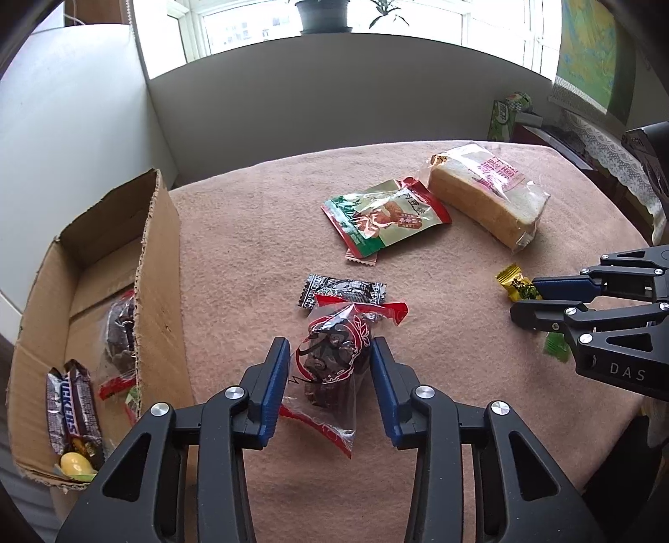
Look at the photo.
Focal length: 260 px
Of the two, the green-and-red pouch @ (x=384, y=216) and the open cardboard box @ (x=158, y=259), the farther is the green-and-red pouch.
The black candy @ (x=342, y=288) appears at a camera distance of 156 millimetres.
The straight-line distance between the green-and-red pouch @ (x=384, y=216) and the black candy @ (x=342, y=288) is 72 millimetres.
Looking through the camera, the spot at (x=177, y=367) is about 113 millimetres away.
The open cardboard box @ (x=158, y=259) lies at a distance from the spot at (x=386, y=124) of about 763 millimetres.
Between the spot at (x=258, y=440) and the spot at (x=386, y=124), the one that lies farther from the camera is the spot at (x=386, y=124).
